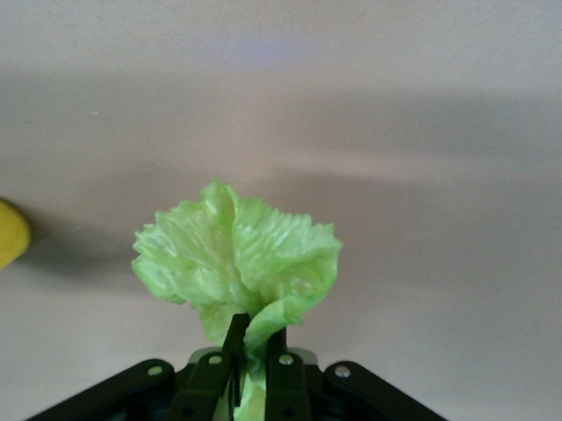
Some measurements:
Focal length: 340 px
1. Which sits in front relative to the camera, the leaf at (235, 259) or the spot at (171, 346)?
The leaf at (235, 259).
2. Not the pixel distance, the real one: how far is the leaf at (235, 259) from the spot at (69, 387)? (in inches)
9.3 in.
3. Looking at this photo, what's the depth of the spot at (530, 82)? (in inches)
7.0 in.
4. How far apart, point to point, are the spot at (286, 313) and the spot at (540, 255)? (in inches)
7.4 in.
